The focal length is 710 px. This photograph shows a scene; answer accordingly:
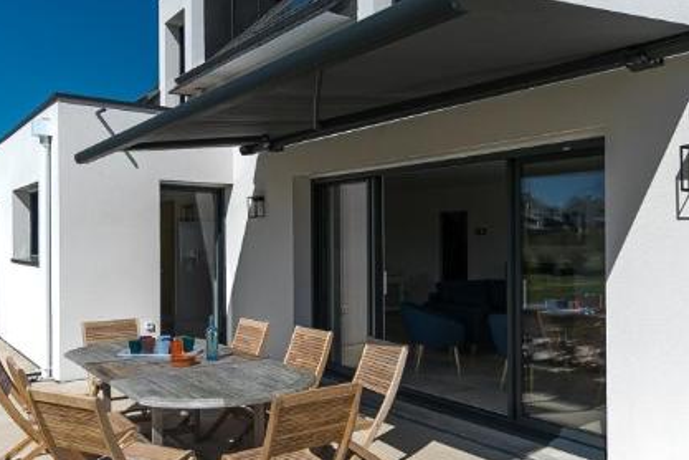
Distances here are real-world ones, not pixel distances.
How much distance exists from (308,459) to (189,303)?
30.8 ft

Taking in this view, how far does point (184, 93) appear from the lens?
40.5ft

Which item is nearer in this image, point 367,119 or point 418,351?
point 367,119

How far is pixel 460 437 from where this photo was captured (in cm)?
698

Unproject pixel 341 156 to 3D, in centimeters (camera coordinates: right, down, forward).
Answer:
(-3, -98, 898)

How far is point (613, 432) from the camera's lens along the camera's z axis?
561 cm

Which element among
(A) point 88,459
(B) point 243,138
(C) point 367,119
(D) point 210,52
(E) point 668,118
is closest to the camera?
(E) point 668,118

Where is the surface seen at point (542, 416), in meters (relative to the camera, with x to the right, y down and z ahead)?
(1.86, 1.67, 6.89)

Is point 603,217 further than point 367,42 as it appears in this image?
Yes

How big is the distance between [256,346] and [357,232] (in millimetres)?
2411

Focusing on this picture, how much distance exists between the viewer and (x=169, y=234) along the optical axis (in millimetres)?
13845

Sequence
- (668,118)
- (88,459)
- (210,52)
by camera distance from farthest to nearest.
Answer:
(210,52) → (88,459) → (668,118)

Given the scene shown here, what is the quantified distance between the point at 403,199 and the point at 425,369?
252 centimetres

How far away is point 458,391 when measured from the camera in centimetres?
851

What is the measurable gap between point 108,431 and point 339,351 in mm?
5754

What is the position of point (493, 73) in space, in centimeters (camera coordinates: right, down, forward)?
(127, -134, 582)

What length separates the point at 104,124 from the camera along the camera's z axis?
10.7 m

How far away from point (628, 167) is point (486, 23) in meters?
1.95

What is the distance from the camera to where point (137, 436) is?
589 cm

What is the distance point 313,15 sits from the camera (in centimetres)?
883

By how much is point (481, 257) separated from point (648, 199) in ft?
32.9

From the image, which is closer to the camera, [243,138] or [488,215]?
[243,138]

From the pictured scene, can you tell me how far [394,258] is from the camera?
10.8 metres
